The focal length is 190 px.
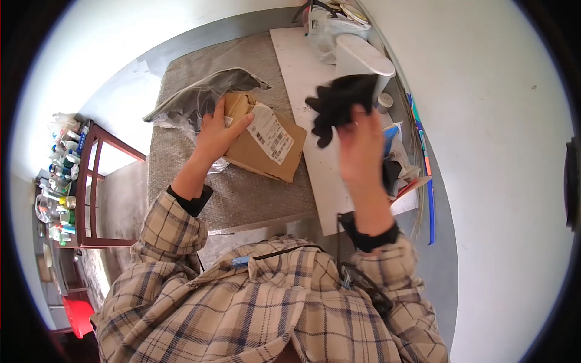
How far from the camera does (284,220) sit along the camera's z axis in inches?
20.34

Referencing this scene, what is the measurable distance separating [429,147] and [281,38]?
2.568 ft

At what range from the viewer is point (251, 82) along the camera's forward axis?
38.7 cm

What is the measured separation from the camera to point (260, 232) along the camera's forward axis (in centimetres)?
131.5

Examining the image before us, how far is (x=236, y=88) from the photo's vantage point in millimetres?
377

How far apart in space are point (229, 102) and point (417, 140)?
521 millimetres

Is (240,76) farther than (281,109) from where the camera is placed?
No

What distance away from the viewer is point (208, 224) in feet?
1.663

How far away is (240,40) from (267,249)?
99.0cm

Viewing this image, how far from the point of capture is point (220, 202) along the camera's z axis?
51.9 cm

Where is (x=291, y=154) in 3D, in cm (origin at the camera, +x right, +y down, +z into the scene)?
(-0.9, -7.4, 46.0)

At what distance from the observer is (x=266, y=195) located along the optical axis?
52.4 cm

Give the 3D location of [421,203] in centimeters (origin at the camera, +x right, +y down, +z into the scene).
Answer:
(40.5, 6.1, 49.6)

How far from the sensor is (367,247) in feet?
0.907

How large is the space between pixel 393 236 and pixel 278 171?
29.1 cm

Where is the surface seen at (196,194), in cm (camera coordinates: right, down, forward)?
(-17.2, 1.9, 29.6)

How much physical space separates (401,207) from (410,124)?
0.263 metres

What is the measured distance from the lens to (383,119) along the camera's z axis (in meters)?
0.567

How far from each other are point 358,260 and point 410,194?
1.224 ft
